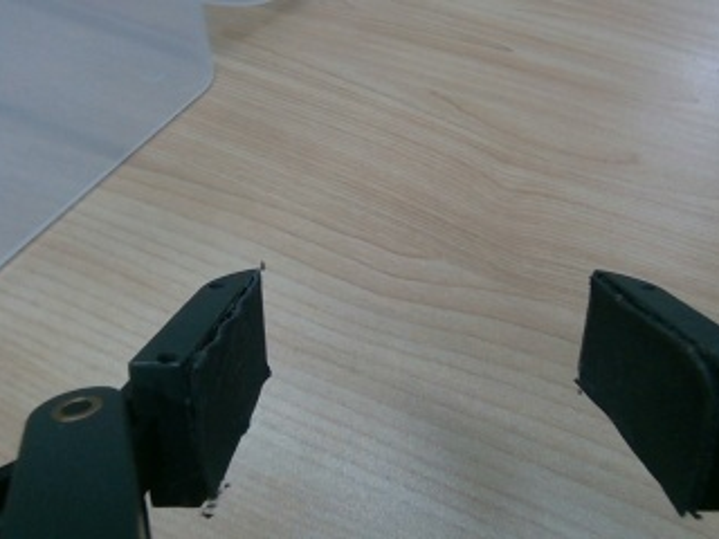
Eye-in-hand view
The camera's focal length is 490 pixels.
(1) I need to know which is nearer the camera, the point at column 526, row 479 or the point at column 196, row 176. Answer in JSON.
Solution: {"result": "point at column 526, row 479"}
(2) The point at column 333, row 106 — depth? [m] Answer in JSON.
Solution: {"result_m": 0.23}
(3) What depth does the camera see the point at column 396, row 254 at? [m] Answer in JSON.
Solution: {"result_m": 0.18}
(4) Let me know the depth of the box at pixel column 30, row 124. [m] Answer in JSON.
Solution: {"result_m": 0.21}
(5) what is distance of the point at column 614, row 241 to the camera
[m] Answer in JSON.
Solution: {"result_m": 0.18}
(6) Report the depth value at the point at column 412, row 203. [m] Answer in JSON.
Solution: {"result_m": 0.19}
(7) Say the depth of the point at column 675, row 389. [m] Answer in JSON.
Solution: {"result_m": 0.07}
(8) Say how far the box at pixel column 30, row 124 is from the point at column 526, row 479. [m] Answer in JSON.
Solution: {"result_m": 0.23}
